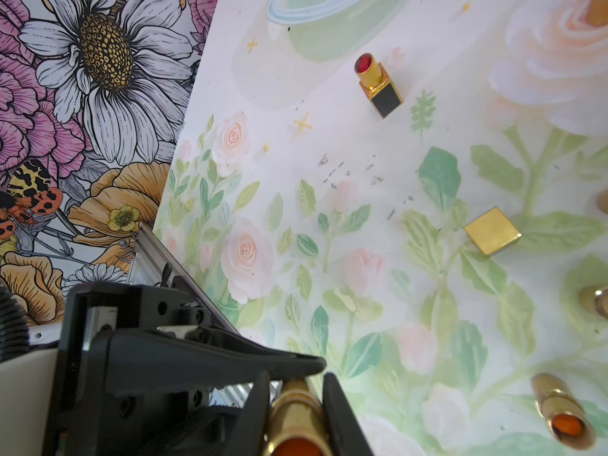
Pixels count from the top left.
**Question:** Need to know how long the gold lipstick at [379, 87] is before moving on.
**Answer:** 0.059 metres

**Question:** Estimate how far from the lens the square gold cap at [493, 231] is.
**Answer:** 0.166 metres

